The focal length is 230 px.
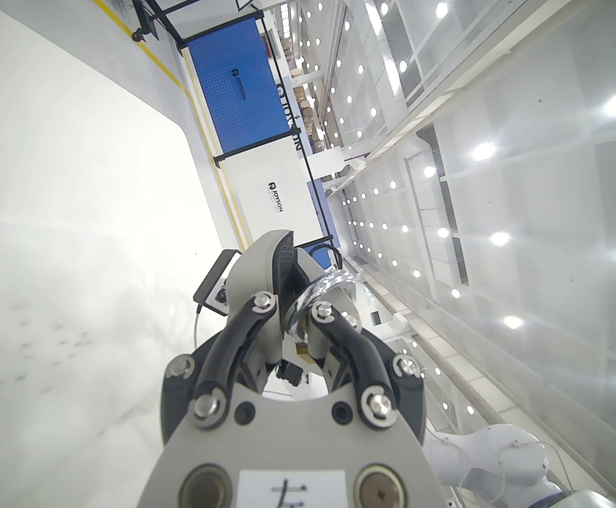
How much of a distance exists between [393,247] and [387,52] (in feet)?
24.765

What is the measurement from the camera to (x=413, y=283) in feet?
32.341

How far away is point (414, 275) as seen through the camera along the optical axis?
31.906 feet

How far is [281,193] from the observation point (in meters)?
2.964

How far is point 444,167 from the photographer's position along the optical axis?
830.6 centimetres

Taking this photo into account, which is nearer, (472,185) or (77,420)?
(77,420)

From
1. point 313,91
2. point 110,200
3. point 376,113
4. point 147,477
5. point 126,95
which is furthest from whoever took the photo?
point 313,91

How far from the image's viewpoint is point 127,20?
1.591m

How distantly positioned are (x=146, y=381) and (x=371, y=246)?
11.757 metres

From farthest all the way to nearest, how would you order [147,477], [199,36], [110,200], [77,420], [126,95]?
[199,36]
[126,95]
[110,200]
[147,477]
[77,420]

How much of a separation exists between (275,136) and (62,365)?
3054 mm

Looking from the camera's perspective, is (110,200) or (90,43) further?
(90,43)

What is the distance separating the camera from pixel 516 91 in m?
5.311

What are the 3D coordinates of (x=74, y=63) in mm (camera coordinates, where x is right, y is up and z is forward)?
(-299, 254, 269)

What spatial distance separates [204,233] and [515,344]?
9.375m

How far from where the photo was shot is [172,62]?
228.1 cm

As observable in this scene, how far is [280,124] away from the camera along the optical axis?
278.5 centimetres

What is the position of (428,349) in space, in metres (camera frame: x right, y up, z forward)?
(4.721, -3.452, 8.222)

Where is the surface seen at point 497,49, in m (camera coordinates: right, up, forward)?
(4.619, 4.759, 4.739)

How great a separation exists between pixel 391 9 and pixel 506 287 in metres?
9.833

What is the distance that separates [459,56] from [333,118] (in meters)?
5.469

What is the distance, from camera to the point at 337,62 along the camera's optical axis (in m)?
9.550

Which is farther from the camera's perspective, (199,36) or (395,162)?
(395,162)
